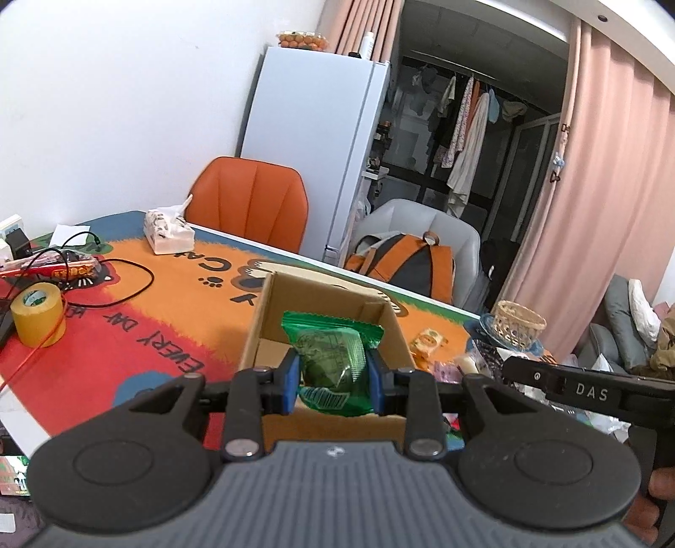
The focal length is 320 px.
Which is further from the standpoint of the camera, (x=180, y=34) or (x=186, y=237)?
(x=180, y=34)

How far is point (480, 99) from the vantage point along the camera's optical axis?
7.201 feet

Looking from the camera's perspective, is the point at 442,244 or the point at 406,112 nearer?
the point at 442,244

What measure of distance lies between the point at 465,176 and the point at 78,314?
2.757m

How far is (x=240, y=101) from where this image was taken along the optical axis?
1139 mm

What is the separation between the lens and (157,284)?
469 mm

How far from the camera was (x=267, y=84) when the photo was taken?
113.3 centimetres

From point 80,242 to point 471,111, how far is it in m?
2.791

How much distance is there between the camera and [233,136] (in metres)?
1.208

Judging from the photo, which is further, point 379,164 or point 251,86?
point 379,164

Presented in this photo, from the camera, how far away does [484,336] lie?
1.993 ft

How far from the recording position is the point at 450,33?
6.192 feet

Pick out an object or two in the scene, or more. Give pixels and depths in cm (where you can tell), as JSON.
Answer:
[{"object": "open cardboard box", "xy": [269, 320]}, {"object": "orange chair", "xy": [249, 207], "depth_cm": 120.6}, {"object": "backpack", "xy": [405, 264], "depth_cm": 99.4}, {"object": "tissue pack", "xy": [168, 231], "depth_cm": 55.9}, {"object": "green snack packet", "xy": [330, 363], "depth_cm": 13.4}, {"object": "yellow tape roll", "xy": [38, 312]}]

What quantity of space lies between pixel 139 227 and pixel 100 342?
17.90 inches

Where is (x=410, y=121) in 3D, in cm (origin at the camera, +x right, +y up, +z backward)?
(84.9, 178.8, -312.1)

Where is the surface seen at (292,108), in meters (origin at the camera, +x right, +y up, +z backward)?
(-0.175, 0.722, -1.164)

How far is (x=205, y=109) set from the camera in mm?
954

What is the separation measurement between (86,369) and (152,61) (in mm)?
832
